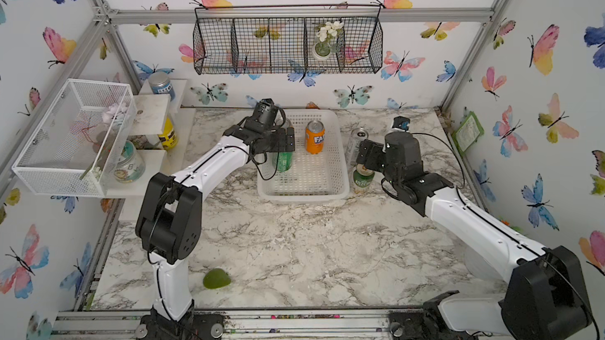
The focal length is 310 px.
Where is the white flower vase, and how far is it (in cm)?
(328, 34), 90.8 cm
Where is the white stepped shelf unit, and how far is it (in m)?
(175, 108), 1.021 m
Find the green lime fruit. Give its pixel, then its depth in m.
(219, 276), 0.821 m
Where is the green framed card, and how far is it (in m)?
(471, 129), 1.103 m
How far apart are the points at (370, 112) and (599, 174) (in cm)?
67.6
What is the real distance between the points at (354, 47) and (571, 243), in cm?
75.2
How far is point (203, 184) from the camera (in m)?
0.54
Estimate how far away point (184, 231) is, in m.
0.50
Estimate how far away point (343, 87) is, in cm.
118.6
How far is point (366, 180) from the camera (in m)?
0.92
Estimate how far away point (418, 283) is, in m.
0.82
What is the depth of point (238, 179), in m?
1.03
